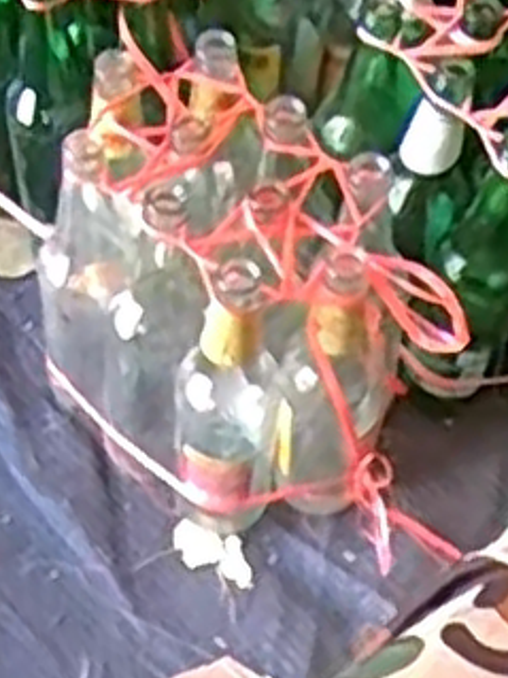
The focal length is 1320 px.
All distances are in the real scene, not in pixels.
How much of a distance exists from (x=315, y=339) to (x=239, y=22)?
13.11 inches

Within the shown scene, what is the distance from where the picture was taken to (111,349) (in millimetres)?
921

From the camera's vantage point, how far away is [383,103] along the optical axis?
3.151ft

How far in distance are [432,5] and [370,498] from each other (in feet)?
1.140

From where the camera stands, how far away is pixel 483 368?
972 mm

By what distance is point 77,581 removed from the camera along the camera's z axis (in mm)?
949

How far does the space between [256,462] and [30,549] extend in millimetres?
187

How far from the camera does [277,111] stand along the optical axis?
837 millimetres

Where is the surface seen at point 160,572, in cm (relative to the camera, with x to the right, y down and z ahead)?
(-6.8, 17.1, 95.9)

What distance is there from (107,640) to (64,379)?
196 mm

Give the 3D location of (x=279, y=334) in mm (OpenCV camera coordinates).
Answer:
(17, -3, 877)

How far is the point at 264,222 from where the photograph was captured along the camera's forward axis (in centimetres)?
81.4

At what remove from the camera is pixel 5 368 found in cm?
104.0

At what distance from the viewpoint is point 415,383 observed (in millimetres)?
1003

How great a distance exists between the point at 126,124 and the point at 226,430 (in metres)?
0.212

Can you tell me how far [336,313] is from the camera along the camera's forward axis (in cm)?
79.9

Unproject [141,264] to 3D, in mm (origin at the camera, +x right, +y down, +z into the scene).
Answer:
(-75, -49, 876)
